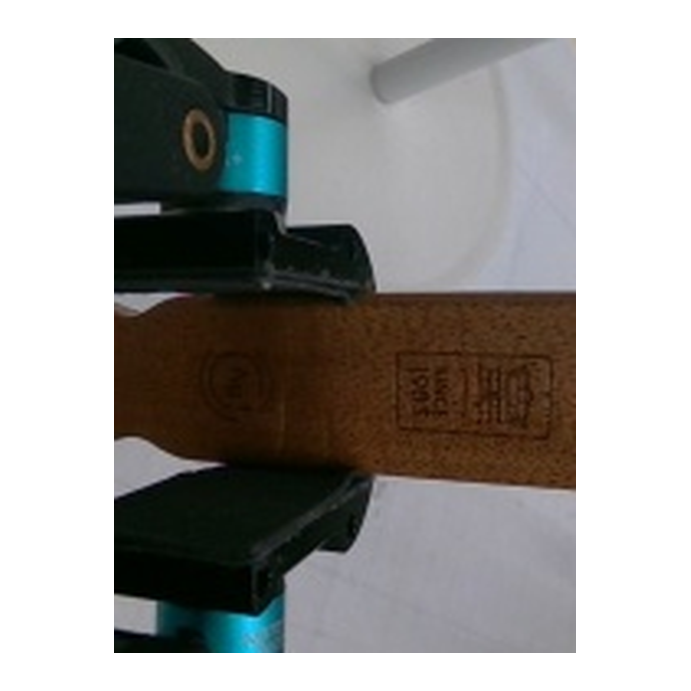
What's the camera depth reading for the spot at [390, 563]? 31.9cm
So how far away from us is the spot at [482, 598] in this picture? 36.4cm
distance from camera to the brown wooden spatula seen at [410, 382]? 9.6cm
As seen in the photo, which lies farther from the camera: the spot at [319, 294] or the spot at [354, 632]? the spot at [354, 632]
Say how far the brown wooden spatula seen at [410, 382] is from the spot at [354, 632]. 23.7cm
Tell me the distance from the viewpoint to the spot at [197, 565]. 7.2cm
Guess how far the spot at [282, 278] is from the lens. 7.6cm
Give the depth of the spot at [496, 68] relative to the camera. 38.6cm
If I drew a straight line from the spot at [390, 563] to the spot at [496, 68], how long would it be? 26.6cm
